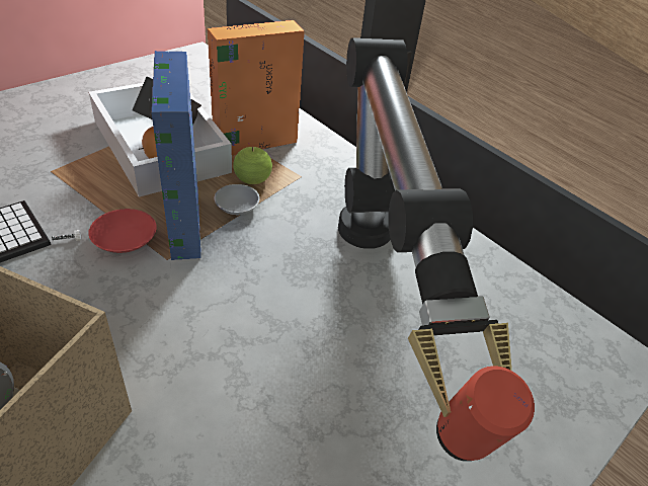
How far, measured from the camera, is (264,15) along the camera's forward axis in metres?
1.573

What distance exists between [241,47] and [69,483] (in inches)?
31.78

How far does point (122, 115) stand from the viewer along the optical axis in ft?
4.442

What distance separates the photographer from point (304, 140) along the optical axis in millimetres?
1370

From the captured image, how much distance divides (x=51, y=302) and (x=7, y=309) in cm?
10.8

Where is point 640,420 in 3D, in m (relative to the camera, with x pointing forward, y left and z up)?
(1.717, -0.984, -0.553)

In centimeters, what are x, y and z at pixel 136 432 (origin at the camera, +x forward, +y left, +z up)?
(80.7, 25.8, -26.3)

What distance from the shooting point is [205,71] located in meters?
1.565

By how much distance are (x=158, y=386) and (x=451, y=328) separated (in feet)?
1.481

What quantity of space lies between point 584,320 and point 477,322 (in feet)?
1.495

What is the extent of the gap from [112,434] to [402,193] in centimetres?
51.4

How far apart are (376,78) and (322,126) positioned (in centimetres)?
48.6

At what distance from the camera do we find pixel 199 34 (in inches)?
66.07

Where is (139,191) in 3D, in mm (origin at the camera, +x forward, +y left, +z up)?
(1158, 365, 102)

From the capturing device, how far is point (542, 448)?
83.4 cm

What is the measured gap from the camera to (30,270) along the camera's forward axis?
3.295 ft

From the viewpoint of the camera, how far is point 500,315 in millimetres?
1018

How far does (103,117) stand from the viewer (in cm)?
122.9
